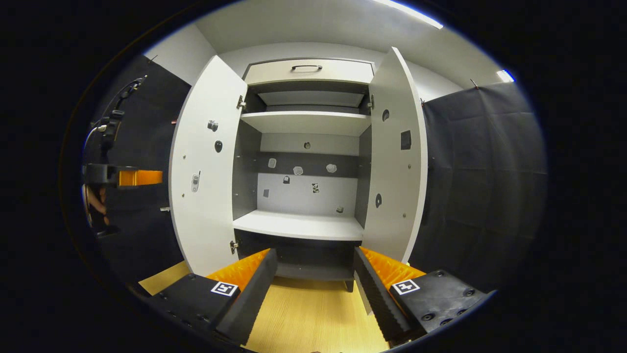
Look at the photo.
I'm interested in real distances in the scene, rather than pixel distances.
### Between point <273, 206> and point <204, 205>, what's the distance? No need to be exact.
205 mm

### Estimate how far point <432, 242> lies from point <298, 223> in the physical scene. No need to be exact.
463 mm

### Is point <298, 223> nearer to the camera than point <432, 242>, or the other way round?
point <298, 223>

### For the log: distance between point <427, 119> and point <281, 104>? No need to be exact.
566 mm

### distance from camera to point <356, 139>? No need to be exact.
355 mm

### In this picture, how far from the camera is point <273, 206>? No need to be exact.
371 mm

